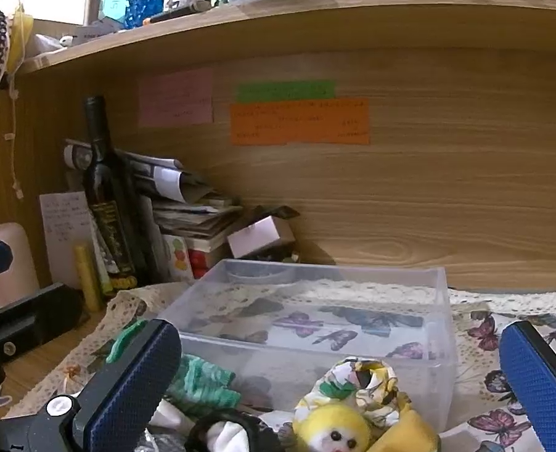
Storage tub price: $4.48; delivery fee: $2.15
Estimate the distance between the camera and the yellow doll located at x=333, y=434. Report lengths in m.
0.218m
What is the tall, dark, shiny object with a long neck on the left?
A glass bottle
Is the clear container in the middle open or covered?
It is open at the top.
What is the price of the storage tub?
The storage tub costs $4.48.
Is the camera closer to the box located at x=323, y=322 than to the spot at x=266, y=237?
yes
Which sits further from the lens, the spot at x=311, y=147 or the spot at x=281, y=405?
the spot at x=311, y=147
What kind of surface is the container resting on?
It is on a surface covered with a butterfly-patterned cloth with lace trim.
Work out whether the spot at x=73, y=55 or the spot at x=387, y=243 is the more distant one.
the spot at x=387, y=243
